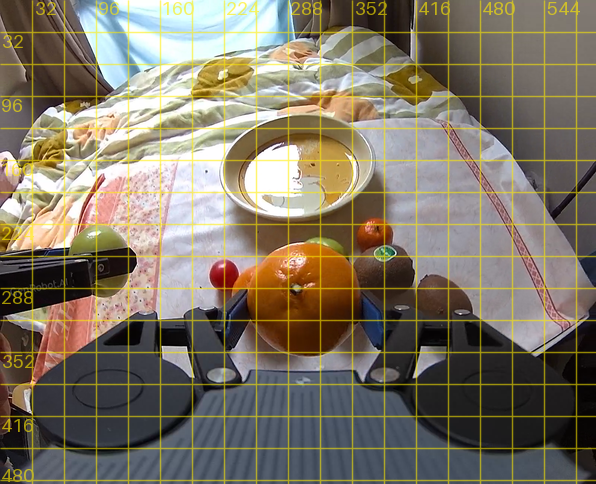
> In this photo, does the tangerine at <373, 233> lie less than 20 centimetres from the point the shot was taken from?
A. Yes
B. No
B.
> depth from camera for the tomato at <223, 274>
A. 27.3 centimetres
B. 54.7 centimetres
A.
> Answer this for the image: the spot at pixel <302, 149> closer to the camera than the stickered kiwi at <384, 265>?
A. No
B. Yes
A.
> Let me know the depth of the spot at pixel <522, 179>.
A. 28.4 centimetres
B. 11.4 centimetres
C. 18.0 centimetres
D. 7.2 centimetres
A.
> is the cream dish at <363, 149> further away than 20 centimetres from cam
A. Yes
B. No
A.
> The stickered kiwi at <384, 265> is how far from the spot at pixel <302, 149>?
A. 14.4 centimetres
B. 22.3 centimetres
B.
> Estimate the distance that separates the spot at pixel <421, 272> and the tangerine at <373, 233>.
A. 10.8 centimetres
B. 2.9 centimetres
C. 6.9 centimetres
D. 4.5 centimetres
C.
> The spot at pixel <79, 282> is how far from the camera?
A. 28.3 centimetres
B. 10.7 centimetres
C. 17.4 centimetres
B.
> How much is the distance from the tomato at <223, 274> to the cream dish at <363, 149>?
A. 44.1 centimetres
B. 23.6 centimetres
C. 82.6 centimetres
B.
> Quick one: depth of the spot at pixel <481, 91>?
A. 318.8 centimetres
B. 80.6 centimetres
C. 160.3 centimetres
B.
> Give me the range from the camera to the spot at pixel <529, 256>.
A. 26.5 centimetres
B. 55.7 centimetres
A.
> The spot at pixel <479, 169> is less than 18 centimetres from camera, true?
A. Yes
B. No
B.
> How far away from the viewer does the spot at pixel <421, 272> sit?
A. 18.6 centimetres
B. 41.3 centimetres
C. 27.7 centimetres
C.
